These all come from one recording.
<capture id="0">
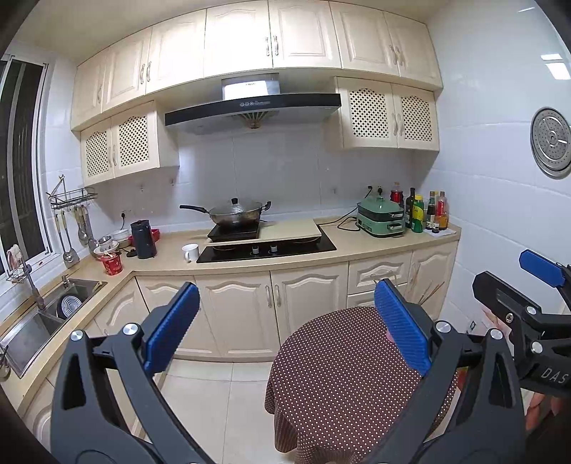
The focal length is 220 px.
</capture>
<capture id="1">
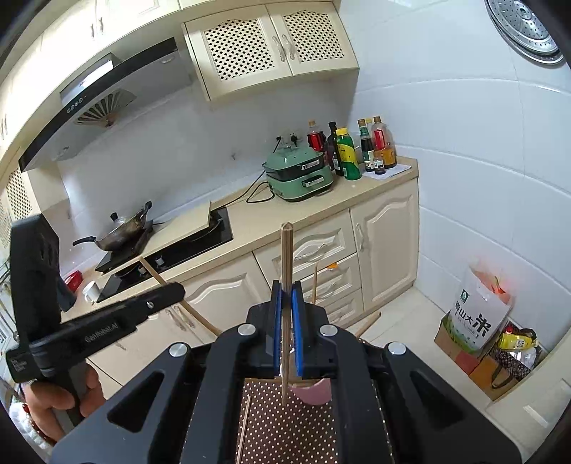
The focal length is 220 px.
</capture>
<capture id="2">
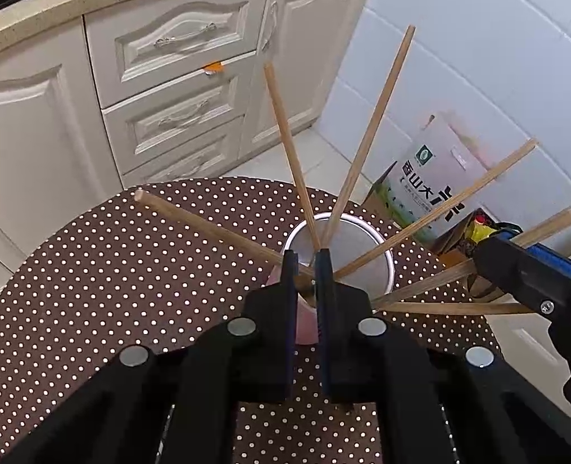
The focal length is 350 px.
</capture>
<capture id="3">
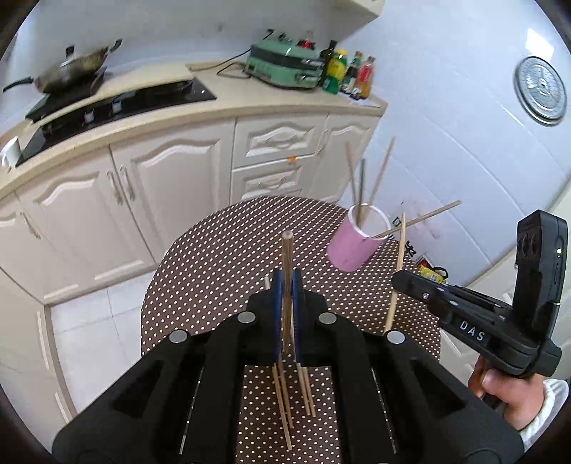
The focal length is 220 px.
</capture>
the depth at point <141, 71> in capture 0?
0.846 m
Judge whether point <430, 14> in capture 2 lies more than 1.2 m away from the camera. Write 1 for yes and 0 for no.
0
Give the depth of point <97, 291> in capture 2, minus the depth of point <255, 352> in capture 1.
0.212 m
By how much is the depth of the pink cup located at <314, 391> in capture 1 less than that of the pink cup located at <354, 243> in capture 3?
0.078 m
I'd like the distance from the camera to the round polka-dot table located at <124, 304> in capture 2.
0.285 m
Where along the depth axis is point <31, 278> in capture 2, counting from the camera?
0.269 m
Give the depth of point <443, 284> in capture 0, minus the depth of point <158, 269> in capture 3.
0.868 m
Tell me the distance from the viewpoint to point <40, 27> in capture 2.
0.344 m
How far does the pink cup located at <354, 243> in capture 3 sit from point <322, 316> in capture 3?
0.279 m
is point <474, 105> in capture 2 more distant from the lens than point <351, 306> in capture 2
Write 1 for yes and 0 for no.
1
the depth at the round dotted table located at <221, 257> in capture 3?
0.362 m
